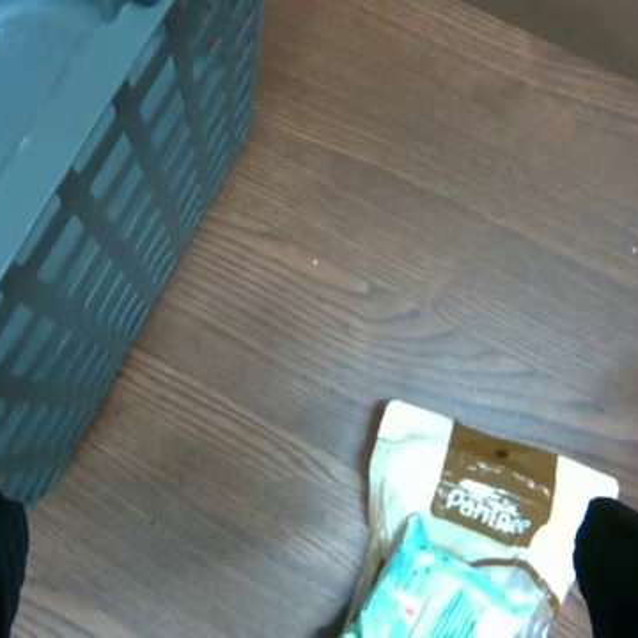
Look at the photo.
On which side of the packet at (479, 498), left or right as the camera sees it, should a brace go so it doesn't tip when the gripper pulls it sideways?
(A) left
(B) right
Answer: A
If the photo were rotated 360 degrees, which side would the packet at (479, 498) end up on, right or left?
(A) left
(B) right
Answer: B
